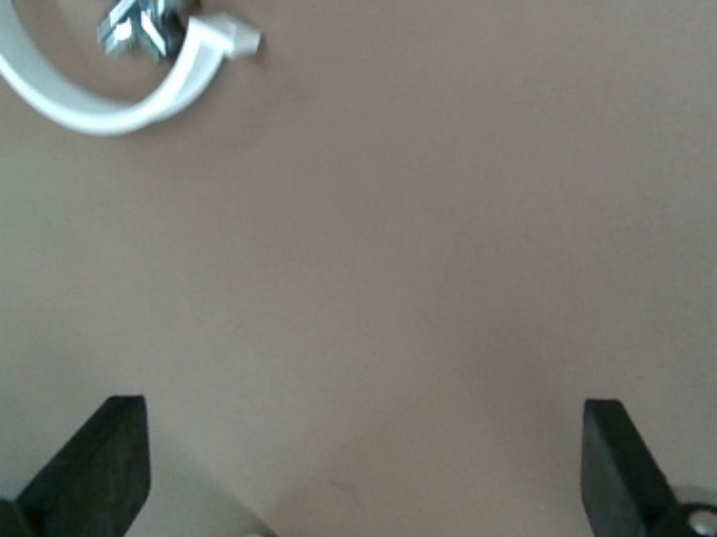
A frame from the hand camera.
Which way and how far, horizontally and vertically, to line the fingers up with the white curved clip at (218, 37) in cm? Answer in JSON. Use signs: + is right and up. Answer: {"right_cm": -8.0, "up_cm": 10.3}
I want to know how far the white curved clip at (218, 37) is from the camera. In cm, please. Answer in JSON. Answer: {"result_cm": 34.3}
